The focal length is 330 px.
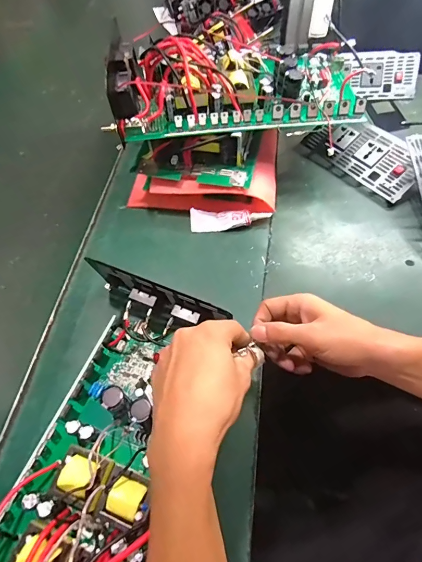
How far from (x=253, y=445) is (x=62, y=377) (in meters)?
0.242

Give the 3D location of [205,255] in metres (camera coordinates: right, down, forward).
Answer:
(-0.009, -0.038, 0.489)

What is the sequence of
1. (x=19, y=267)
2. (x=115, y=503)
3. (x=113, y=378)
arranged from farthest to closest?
(x=19, y=267)
(x=113, y=378)
(x=115, y=503)

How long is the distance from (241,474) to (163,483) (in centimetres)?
16.1

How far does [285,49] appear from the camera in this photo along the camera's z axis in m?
0.476

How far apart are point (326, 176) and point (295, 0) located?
0.994ft

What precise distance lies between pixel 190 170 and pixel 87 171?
20.9cm

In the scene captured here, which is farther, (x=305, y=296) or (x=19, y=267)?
(x=19, y=267)

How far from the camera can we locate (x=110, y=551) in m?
0.285

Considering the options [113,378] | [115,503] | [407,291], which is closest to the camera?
[115,503]

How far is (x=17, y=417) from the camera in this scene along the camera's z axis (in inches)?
15.24

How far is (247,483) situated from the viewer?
1.126 ft

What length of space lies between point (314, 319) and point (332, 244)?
0.700ft

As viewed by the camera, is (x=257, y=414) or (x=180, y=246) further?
(x=180, y=246)

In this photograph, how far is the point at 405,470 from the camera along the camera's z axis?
1.643ft

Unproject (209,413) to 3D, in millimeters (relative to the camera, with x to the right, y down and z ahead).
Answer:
(-1, 93, 229)

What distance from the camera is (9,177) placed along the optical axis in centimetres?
72.3

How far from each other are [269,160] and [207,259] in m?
0.187

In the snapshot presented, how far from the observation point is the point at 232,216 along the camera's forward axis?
506 millimetres

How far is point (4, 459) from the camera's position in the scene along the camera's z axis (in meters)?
0.365

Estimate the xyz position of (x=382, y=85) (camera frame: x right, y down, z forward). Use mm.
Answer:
(330, -377, 631)

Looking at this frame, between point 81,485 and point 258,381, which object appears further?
point 258,381

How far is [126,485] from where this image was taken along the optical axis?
1.019 ft
